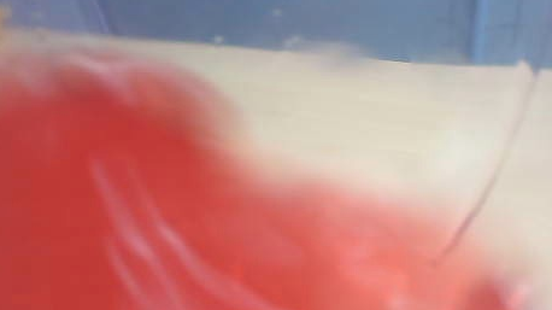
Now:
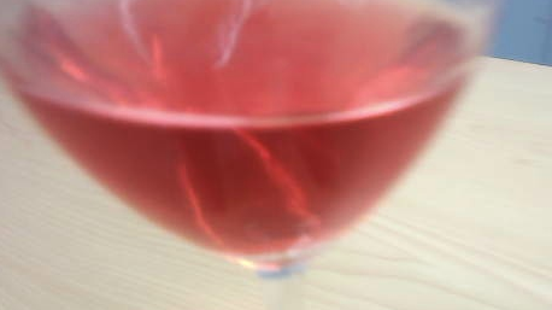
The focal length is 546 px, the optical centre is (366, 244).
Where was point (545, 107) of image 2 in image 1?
[449, 151]
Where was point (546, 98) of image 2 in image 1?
[449, 136]
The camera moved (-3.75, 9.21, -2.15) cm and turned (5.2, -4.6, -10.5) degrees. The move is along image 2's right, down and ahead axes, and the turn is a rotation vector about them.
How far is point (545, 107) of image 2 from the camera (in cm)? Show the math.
Same point in image 1: (449, 151)
Lens distortion: small
Corrected for the turn = (449, 151) rotated by (-5.2, 4.6, 10.5) degrees = (504, 221)
Shift in y = 221 - 107 = 114 px
Pixels from centre = 221 - 244 = -23 px
Depth = (focal length · move down - pixels from centre · move ahead) / shift = (546 · 9.21 - (-23) · (-2.15)) / 114 = (5028.66 - 49.45) / 114 = 4979.21 / 114 = 43.7 cm
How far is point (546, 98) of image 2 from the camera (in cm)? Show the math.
Same point in image 1: (449, 136)
Lens distortion: small
Corrected for the turn = (449, 136) rotated by (-5.2, 4.6, 10.5) degrees = (507, 206)
Shift in y = 206 - 98 = 108 px
Pixels from centre = 206 - 244 = -38 px
Depth = (focal length · move down - pixels from centre · move ahead) / shift = (546 · 9.21 - (-38) · (-2.15)) / 108 = (5028.66 - 81.7) / 108 = 4946.96 / 108 = 45.8 cm
